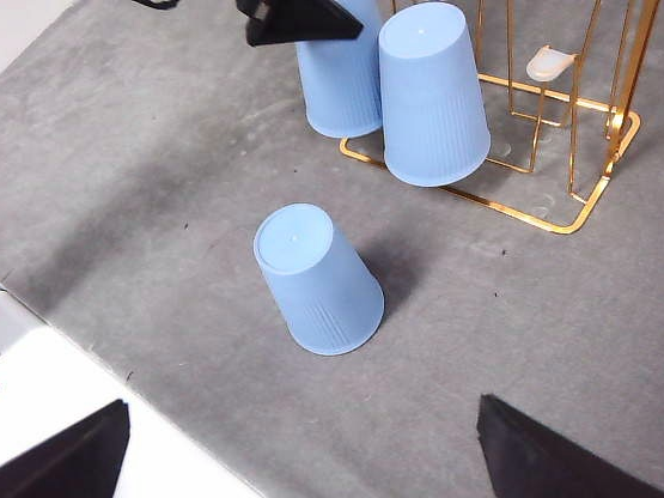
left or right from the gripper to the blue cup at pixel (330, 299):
right
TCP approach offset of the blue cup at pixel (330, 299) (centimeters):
23.8
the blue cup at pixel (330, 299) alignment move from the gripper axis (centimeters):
right: 1.8, then down: 7.1
